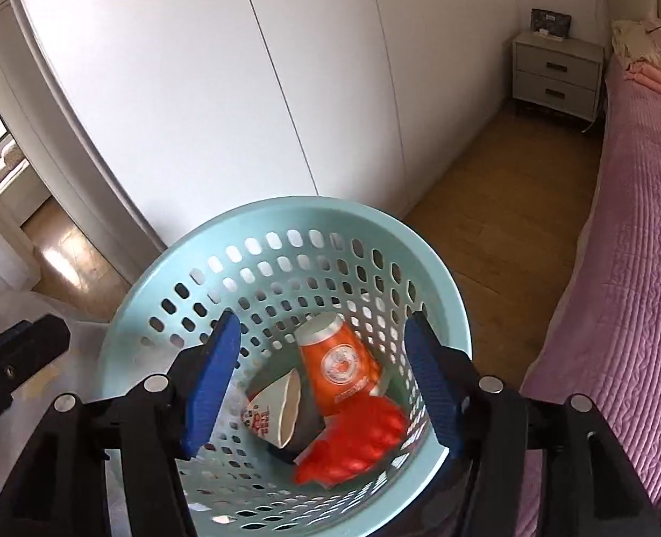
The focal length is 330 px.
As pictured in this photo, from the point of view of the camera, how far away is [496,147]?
50.89 inches

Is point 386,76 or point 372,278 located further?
point 386,76

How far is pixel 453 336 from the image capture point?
0.506ft

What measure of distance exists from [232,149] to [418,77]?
0.649m

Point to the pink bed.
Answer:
(660,266)

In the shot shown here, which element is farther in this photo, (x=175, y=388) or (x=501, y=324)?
(x=501, y=324)

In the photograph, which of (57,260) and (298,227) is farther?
(57,260)

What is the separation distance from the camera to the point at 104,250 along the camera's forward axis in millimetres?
940

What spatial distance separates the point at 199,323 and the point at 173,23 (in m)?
0.431

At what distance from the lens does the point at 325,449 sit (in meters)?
0.274

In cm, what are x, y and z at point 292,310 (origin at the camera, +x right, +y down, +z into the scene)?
(-3.9, 4.4, 34.1)

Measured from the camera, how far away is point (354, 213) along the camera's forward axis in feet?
0.757

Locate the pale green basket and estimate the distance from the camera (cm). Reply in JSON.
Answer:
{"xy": [450, 315], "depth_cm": 16.3}

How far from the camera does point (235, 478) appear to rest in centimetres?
25.7

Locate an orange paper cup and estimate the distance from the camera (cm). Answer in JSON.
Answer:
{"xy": [340, 366], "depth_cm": 31.4}

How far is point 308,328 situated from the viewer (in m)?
0.332

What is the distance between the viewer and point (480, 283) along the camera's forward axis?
0.941 metres

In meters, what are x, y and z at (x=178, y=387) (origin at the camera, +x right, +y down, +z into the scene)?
(-0.039, 0.032, 0.076)

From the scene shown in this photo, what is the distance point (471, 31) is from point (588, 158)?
2.535 feet

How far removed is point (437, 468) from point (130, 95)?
52.7 cm
